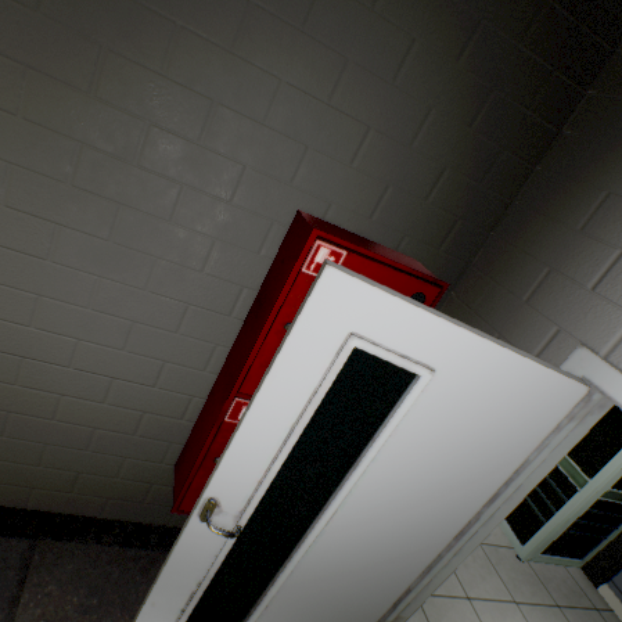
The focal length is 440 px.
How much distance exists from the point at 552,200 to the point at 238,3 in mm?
1457

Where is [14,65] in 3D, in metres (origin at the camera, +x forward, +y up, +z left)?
(1.39, 0.81, 0.99)

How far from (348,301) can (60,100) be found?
47.7 inches

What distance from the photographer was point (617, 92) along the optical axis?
1855 millimetres

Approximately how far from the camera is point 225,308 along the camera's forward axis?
2.03 metres

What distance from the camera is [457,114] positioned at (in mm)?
1877

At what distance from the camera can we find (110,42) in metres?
1.44

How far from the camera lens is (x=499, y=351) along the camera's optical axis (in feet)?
4.87

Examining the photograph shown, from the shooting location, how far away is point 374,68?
170 cm

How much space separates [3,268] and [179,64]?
3.45ft

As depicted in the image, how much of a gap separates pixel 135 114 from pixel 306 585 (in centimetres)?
203

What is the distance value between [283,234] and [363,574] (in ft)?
4.88

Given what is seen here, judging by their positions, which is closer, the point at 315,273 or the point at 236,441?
the point at 236,441

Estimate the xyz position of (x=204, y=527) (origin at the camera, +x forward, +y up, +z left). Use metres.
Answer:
(1.78, -0.89, 0.44)

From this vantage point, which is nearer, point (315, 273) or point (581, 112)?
point (315, 273)

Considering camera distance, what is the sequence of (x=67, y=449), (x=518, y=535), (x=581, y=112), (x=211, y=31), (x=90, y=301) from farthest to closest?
1. (x=518, y=535)
2. (x=67, y=449)
3. (x=581, y=112)
4. (x=90, y=301)
5. (x=211, y=31)

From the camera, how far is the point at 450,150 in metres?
1.95

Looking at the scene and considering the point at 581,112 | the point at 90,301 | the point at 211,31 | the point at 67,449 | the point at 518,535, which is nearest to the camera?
the point at 211,31

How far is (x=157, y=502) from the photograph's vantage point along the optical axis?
2.54 m

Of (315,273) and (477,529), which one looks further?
(477,529)

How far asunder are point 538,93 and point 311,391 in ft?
5.09

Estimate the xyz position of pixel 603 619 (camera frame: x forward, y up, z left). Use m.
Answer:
(3.96, -2.61, -2.44)

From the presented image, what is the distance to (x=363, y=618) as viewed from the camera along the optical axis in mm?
2015
